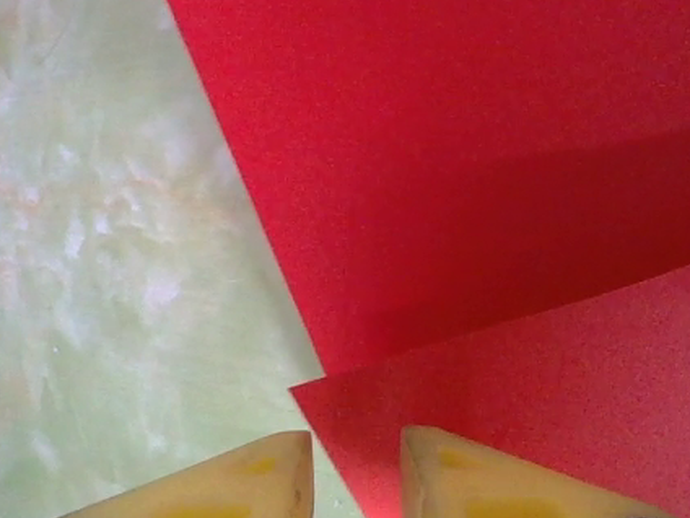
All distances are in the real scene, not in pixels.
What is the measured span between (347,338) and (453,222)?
34mm

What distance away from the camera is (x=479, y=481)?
7.5 cm

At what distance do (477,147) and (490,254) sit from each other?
1.8 centimetres

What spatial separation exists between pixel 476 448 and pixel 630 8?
0.065 metres

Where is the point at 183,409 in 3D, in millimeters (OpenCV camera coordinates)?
(-42, 39, 168)

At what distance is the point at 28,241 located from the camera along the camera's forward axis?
0.199m

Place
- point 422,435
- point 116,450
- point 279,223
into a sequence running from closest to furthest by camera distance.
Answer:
point 422,435 → point 279,223 → point 116,450

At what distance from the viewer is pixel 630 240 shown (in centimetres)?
9.5

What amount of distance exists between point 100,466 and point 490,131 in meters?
0.159

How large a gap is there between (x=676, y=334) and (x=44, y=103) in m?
0.172

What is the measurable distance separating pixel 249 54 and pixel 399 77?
3.5cm

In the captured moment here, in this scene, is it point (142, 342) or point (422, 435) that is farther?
point (142, 342)

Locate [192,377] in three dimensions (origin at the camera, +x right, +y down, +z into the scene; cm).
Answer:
(-3.9, 3.0, 16.4)

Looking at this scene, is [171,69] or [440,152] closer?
[440,152]

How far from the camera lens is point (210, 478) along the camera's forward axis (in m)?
0.078

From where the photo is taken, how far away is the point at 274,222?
0.134 meters

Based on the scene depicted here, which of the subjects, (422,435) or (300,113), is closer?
(422,435)

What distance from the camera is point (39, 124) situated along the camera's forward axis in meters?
0.185

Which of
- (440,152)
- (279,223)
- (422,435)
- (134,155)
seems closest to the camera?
(422,435)

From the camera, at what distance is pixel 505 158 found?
0.103 meters

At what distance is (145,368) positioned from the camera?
175 millimetres

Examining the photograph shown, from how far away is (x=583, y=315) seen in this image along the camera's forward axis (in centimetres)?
10.0

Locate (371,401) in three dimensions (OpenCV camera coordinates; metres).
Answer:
(0.005, 0.026, 0.119)
